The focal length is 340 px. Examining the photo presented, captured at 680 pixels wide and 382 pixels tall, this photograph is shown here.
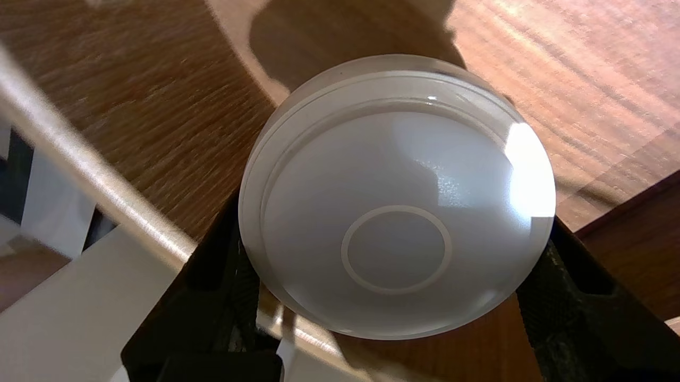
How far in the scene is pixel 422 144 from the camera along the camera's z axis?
0.221 feet

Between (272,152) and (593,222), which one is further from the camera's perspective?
(593,222)

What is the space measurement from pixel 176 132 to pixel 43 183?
201 mm

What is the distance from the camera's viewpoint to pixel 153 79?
0.488 feet

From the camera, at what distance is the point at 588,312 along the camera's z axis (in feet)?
0.212

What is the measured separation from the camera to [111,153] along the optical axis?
126 mm

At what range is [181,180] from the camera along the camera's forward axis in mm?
145

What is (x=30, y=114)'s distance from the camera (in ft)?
0.362

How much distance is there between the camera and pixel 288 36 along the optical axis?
17.9cm

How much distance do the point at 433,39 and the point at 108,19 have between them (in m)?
0.138

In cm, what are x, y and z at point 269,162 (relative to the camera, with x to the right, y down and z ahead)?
(-1.5, -0.6, 7.4)

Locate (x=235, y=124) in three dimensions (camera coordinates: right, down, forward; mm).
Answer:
(-54, -35, 178)

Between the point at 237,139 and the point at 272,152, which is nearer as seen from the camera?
the point at 272,152

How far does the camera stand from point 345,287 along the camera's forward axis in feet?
0.269

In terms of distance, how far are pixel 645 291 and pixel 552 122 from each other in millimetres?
84

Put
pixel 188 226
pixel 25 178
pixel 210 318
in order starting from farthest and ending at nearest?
pixel 25 178 → pixel 188 226 → pixel 210 318

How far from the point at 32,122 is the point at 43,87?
0.013 metres

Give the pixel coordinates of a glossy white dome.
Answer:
(396, 201)
